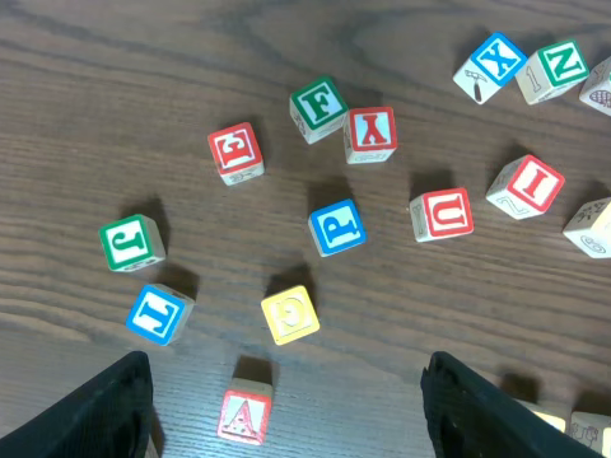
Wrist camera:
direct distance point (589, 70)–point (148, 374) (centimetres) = 37.7
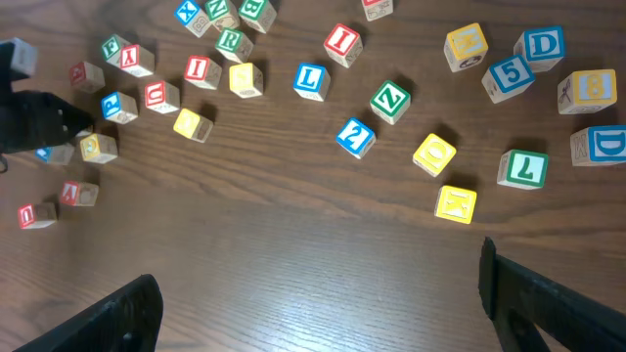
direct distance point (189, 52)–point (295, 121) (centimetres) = 19.1
